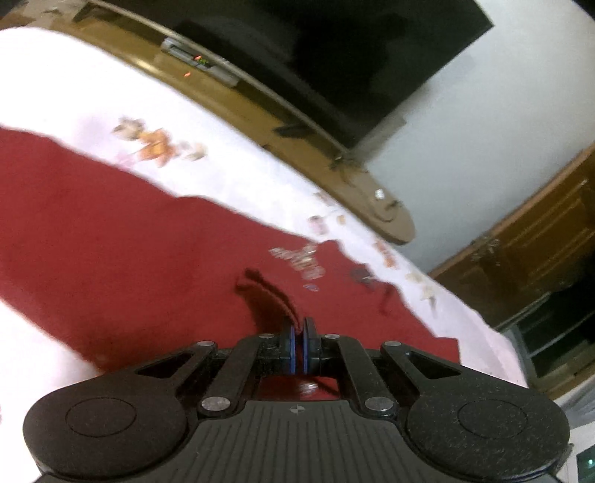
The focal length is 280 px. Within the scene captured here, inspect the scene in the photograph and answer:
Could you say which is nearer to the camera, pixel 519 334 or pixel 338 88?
pixel 338 88

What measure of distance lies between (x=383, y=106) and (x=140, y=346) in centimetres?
79.3

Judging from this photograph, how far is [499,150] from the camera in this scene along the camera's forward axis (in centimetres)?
95.3

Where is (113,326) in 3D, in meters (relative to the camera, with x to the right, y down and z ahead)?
(-0.089, 0.034, 0.110)

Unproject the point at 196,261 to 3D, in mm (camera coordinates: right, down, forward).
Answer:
(-65, 4, 172)

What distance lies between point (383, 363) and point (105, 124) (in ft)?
0.839

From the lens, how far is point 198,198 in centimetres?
20.5

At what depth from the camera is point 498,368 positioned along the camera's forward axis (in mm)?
610

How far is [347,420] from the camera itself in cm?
5.5

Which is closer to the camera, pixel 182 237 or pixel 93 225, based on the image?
pixel 93 225

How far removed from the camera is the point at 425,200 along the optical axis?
1.178 m

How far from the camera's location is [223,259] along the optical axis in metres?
0.190

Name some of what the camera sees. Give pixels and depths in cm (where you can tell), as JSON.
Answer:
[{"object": "red garment", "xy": [130, 241], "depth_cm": 14.2}, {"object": "brown wooden door", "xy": [539, 237]}, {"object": "white floral bedsheet", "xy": [93, 93], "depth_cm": 17.6}]

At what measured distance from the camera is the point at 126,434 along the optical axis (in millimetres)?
42

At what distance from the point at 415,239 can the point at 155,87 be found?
1332 mm

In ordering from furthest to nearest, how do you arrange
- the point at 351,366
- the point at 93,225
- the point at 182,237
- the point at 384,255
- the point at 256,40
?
the point at 256,40
the point at 384,255
the point at 182,237
the point at 93,225
the point at 351,366

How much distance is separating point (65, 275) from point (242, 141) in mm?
271

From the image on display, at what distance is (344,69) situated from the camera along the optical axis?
0.611 meters
